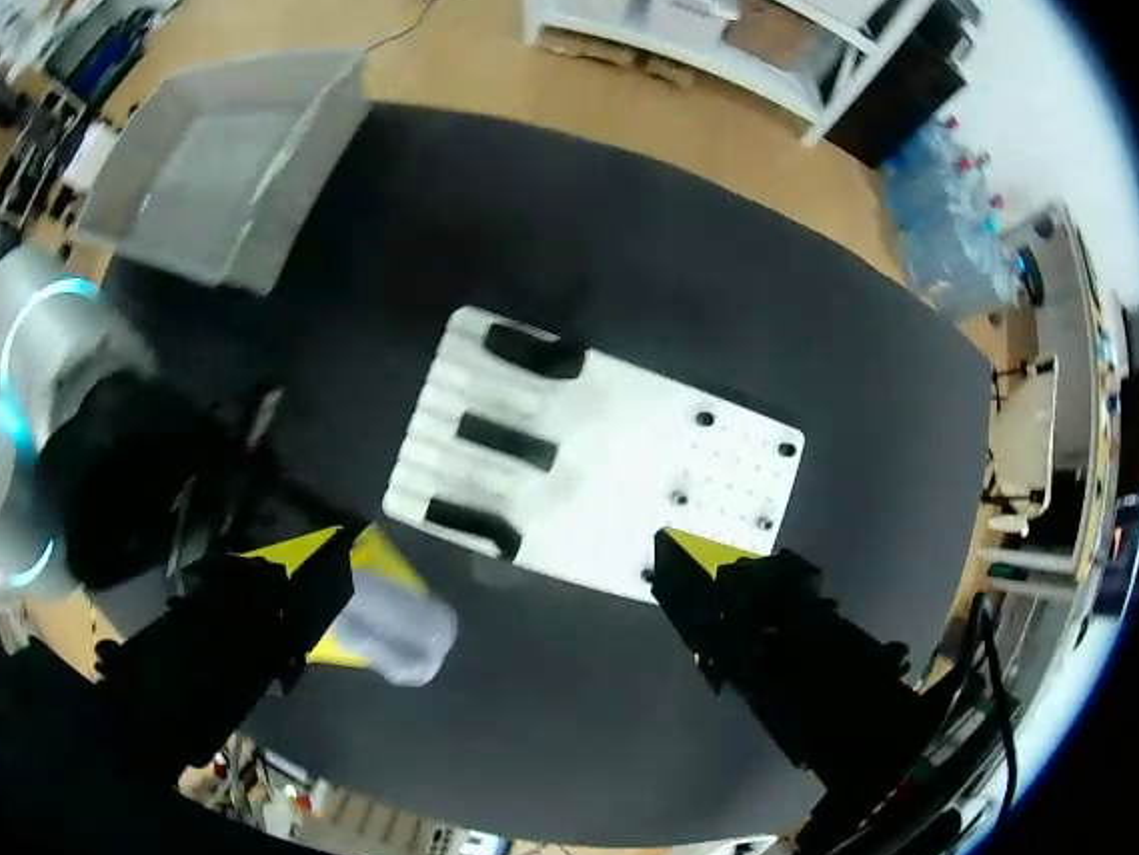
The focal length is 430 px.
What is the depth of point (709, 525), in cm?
28.0
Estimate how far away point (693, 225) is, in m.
0.317
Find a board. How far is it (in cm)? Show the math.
Location: (595, 471)
Endpoints: (556, 579), (634, 364)
Apparent span = √((634 − 556)² + (579 − 364)²) = 229 px
Real span ≈ 16.3 cm
Distance = focal length × real span ÷ apparent span = 430 × 16.3 ÷ 229 = 30.6 cm
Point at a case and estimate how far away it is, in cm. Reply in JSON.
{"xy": [397, 633], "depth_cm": 13.1}
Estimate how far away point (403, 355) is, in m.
0.307
